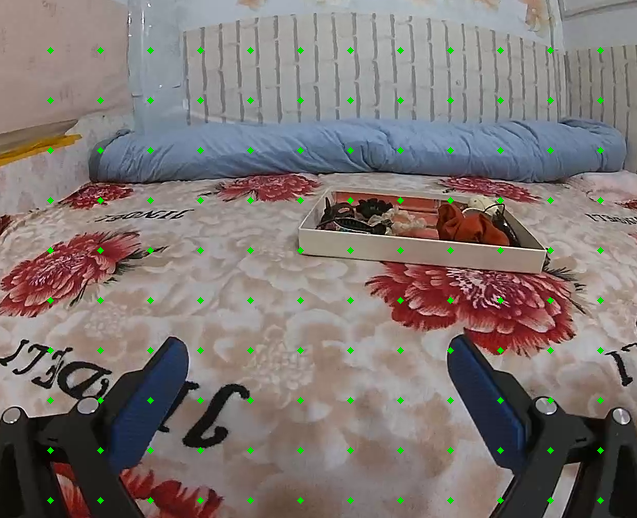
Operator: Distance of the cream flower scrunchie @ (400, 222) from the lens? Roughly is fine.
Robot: 43 centimeters
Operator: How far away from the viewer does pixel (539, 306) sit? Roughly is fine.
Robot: 29 centimeters
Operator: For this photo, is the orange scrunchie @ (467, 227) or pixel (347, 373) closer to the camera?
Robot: pixel (347, 373)
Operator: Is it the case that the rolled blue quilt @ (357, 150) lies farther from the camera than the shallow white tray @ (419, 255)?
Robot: yes
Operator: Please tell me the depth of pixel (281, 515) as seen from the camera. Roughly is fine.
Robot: 12 centimeters
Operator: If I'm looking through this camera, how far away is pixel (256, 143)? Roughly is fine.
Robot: 86 centimeters
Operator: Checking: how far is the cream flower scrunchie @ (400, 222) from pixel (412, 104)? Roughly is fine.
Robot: 99 centimeters
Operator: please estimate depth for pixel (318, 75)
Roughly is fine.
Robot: 113 centimeters
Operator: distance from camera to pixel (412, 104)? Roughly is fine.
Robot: 117 centimeters
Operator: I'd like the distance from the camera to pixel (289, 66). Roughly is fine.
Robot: 112 centimeters
